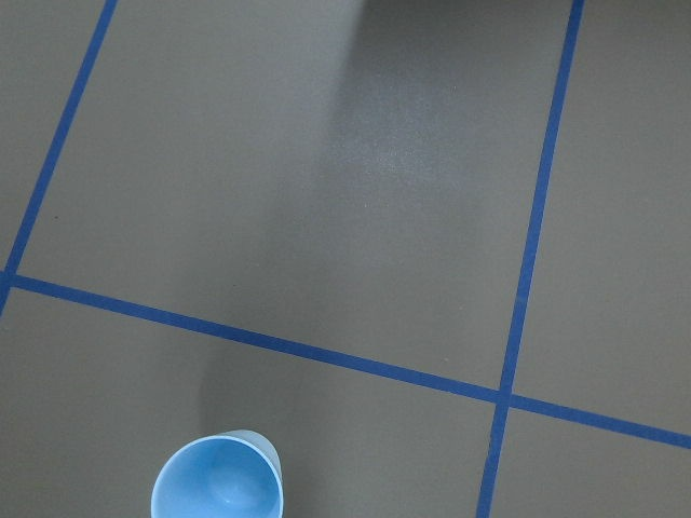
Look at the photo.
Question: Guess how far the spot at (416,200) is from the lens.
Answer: 41.2 cm

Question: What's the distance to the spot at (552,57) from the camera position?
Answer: 43.6 cm

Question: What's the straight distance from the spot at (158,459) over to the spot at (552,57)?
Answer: 46.3 cm

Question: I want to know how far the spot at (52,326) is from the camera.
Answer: 38.7 cm

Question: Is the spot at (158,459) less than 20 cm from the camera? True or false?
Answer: False

